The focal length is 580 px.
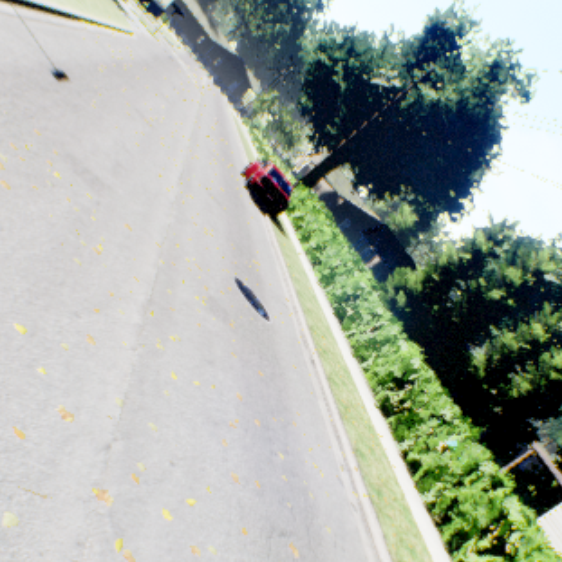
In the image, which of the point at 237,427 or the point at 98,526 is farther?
the point at 237,427

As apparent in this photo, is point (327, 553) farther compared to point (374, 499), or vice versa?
point (374, 499)

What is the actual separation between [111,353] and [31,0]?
10.7m

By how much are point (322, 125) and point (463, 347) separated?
2485 cm

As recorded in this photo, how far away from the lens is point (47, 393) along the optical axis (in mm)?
4073

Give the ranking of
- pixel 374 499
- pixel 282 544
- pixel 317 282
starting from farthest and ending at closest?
pixel 317 282 > pixel 374 499 > pixel 282 544

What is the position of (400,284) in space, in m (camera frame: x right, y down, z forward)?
(9.03, 0.49, 43.02)

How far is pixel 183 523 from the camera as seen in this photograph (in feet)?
13.9

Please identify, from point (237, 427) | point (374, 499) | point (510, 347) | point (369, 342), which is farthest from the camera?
point (510, 347)

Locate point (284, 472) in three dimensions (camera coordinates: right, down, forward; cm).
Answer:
(6, 231, 668)

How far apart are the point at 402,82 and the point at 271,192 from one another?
3044 centimetres

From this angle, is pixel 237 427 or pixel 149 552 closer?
pixel 149 552

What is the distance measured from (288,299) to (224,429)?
386 inches

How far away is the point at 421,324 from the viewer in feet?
139

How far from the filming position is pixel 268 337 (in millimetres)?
10782

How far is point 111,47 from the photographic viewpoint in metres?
20.0

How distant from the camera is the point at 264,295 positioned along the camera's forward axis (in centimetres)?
1329

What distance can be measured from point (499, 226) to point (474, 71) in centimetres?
1586

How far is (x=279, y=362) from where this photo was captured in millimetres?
10151

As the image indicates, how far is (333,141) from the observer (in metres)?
56.9

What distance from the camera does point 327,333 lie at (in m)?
16.9

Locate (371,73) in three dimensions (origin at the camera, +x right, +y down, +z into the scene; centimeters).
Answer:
(794, -1726, 5179)

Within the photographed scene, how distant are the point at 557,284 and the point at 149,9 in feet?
154
